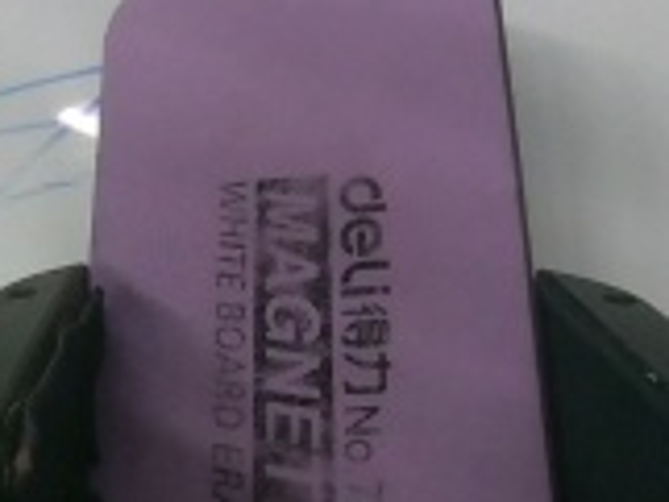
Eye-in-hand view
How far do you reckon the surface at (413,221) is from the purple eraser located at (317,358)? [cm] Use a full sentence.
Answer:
As the crow flies, the surface at (413,221) to the purple eraser located at (317,358) is 1.6 cm.
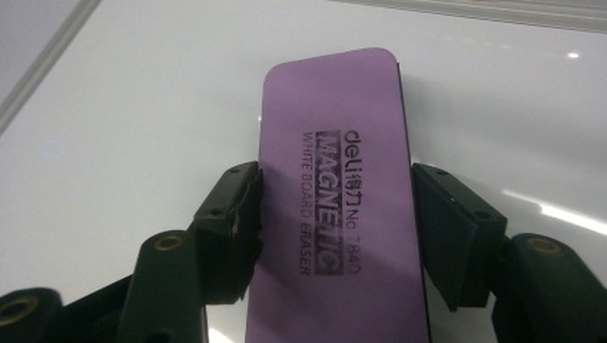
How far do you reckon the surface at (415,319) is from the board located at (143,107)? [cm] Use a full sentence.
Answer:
As the crow flies, the surface at (415,319) to the board located at (143,107) is 16.8 cm.
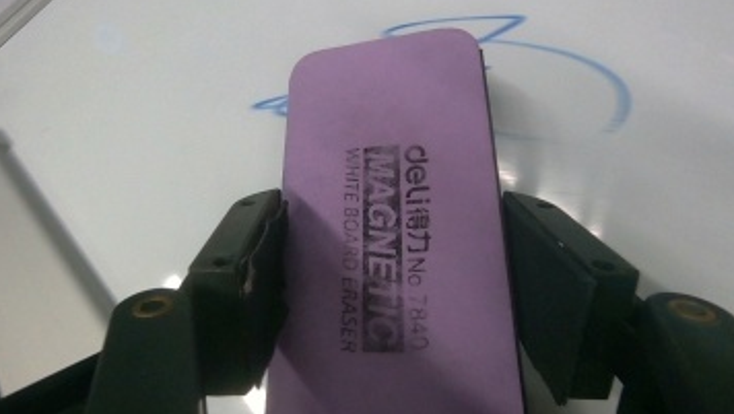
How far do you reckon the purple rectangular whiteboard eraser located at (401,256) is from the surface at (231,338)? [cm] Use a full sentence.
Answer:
As the crow flies, the purple rectangular whiteboard eraser located at (401,256) to the surface at (231,338) is 3.4 cm.
